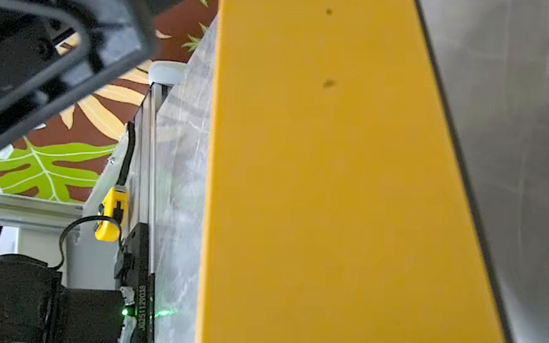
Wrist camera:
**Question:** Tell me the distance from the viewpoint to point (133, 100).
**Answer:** Close to 673 mm.

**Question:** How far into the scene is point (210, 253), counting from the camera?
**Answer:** It's roughly 67 mm from the lens.

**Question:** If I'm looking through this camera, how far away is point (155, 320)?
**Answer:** Point (155, 320) sits about 455 mm away.

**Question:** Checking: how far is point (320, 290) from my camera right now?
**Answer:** It's roughly 61 mm from the lens.

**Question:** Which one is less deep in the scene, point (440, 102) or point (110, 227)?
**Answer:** I'd say point (440, 102).

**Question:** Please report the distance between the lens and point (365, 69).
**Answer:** Point (365, 69) sits about 78 mm away.

